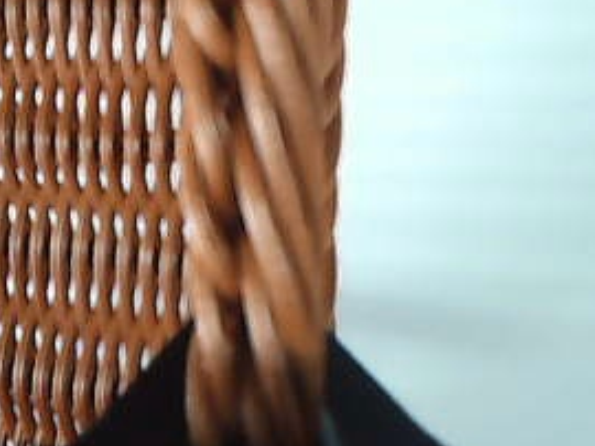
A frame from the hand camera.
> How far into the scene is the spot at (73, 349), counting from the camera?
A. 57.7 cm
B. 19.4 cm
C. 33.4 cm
B. 19.4 cm
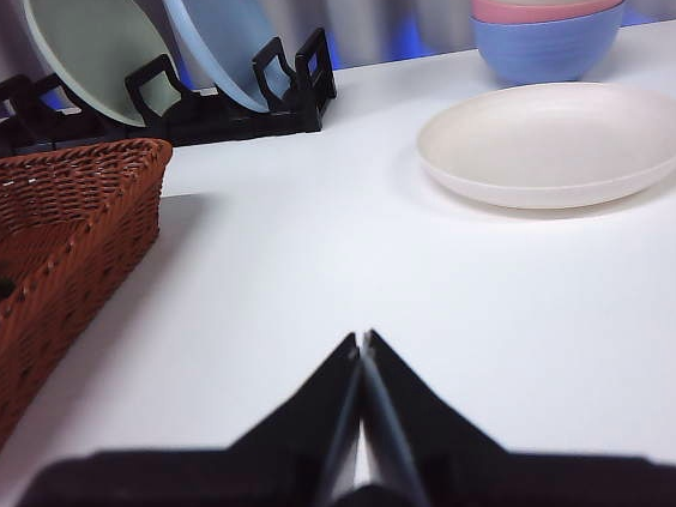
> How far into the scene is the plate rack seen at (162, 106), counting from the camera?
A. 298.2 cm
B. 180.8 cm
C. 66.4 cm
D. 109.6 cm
C. 66.4 cm
